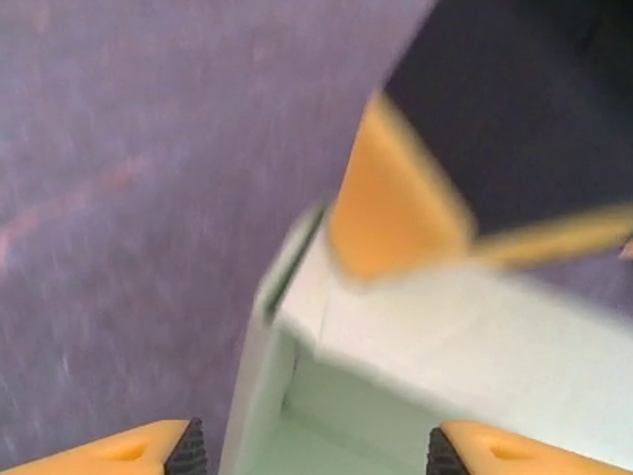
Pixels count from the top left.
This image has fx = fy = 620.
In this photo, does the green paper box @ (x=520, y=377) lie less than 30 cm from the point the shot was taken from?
Yes
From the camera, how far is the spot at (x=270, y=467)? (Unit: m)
Approx. 0.207 m
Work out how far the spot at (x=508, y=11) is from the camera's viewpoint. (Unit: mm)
Approx. 110 mm
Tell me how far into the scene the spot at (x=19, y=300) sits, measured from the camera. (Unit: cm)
Approx. 23.5 cm
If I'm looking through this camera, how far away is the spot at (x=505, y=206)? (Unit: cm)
Approx. 10.8 cm
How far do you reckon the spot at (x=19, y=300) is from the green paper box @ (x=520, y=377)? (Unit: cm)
Approx. 18.8 cm
